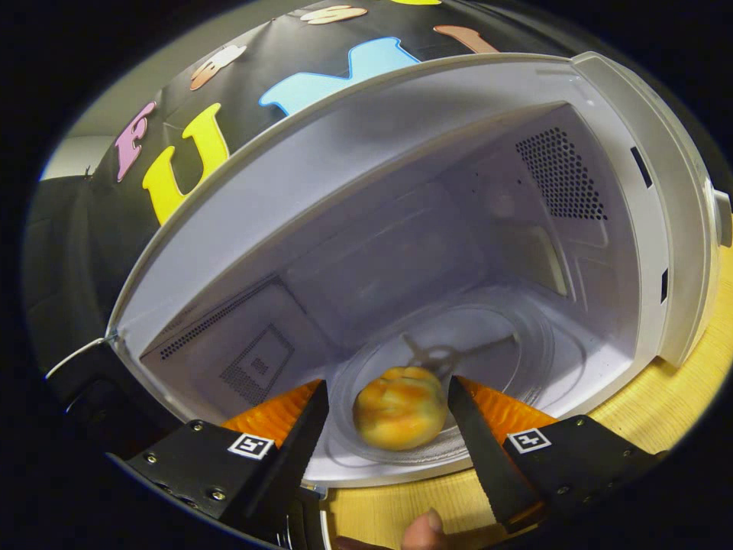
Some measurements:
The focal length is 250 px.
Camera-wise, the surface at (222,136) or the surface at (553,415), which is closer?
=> the surface at (553,415)
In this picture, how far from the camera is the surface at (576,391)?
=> 100mm
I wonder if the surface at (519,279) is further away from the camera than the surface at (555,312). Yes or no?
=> yes
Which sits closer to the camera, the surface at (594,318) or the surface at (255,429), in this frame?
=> the surface at (255,429)
